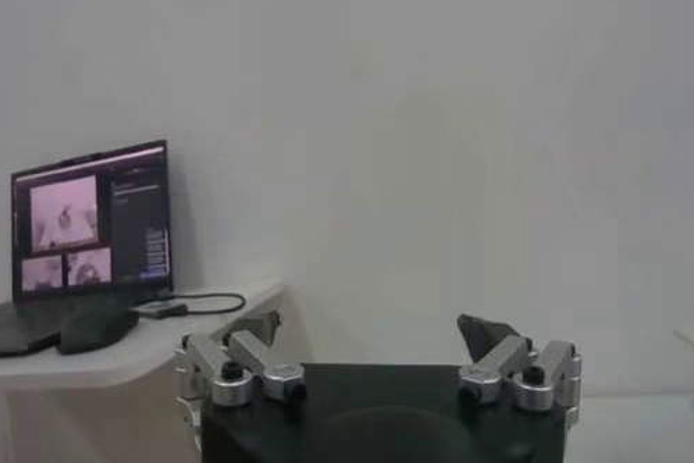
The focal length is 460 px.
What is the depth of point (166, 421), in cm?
77.2
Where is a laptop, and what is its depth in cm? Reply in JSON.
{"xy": [89, 202], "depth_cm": 77.4}
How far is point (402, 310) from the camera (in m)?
0.666
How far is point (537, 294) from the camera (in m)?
0.619
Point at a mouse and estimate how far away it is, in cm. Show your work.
Location: (95, 328)
Edges: (60, 338), (138, 317)
Size in the image = sqrt((138 - 60)^2 + (338 - 317)^2) = 81 px
Real size ≈ 8.8 cm
Depth = focal length * real size / size in the image = 460 * 8.8 / 81 = 50.0 cm
